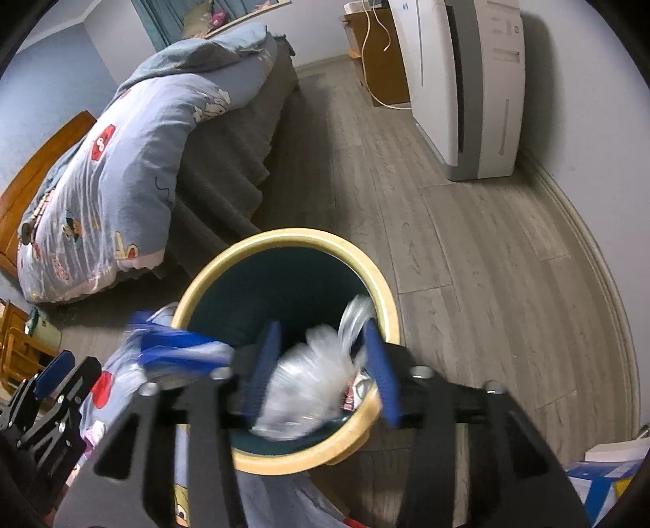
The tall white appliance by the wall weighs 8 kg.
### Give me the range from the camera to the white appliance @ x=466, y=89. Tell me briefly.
The depth of the white appliance @ x=466, y=89 is 381 mm.

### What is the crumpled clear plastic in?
Bin

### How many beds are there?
There is one bed.

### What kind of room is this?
Bedroom

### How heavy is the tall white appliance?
8 kg

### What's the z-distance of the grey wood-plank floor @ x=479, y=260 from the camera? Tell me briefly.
In this image, the depth of the grey wood-plank floor @ x=479, y=260 is roughly 467 mm.

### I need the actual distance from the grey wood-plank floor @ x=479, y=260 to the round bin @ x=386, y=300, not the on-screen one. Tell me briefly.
As the crow flies, the grey wood-plank floor @ x=479, y=260 to the round bin @ x=386, y=300 is 394 mm.

